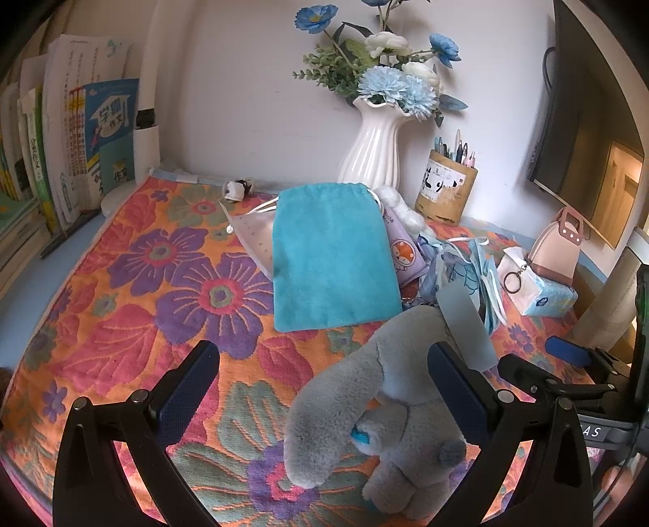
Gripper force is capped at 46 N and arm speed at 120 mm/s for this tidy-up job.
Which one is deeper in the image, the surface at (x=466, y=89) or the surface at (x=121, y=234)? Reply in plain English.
The surface at (x=466, y=89) is more distant.

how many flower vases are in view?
There is one flower vase.

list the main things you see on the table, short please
grey plush toy, teal pouch, flower vase, pen holder, books, small pink bag

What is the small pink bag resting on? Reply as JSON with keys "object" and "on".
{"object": "small pink bag", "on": "white and blue box"}

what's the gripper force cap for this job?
46 N

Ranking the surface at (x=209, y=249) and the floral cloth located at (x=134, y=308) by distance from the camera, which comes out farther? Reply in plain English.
Looks like the surface at (x=209, y=249).

